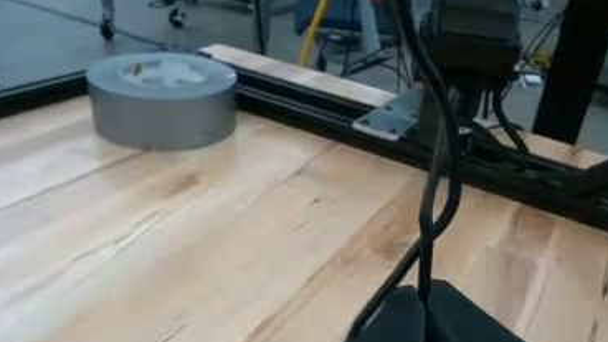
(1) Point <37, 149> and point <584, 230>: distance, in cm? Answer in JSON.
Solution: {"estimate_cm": 47.3}
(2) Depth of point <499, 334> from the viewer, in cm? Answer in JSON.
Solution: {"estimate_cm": 7.6}
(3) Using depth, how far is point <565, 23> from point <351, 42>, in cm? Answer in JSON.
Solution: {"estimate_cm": 152.0}
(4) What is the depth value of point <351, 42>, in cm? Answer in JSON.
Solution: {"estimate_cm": 225.8}
